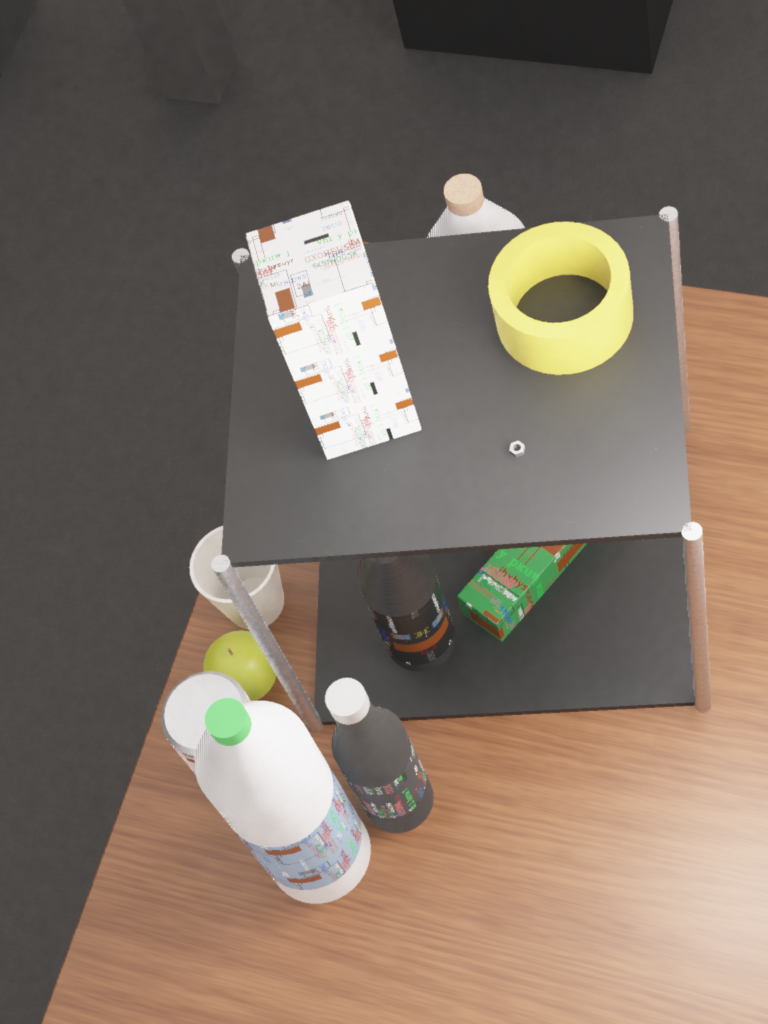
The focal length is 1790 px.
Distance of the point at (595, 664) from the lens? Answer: Approximately 1.54 m.
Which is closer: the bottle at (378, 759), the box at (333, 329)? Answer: The box.
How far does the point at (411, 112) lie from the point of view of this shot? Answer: Approximately 2.77 m.
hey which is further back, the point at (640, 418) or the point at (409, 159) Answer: The point at (409, 159).
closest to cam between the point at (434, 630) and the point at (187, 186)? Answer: The point at (434, 630).
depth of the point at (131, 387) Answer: Approximately 2.62 m.
